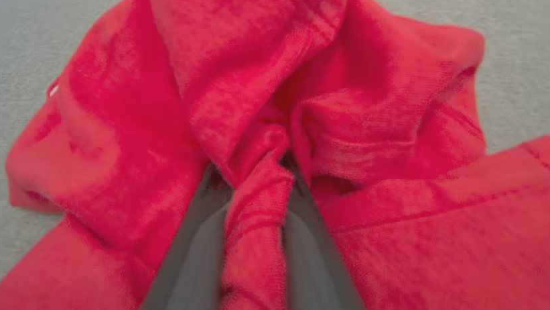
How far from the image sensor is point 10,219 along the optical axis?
0.399 ft

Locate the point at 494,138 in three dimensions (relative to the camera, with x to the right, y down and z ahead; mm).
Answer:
(91, -7, 143)

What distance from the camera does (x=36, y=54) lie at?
18.3cm

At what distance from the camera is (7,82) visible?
169mm

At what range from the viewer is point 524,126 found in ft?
0.482

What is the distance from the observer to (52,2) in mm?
228

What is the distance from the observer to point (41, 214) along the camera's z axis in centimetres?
12.4

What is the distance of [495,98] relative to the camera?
0.512 ft

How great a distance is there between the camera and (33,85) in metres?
0.165

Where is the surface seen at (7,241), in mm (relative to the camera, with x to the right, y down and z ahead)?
(-102, 34, 116)

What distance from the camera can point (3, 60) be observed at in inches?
7.20

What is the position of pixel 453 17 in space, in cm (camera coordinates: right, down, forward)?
(10.6, -8.1, 19.7)

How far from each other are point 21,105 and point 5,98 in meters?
0.015

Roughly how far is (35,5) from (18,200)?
0.193m
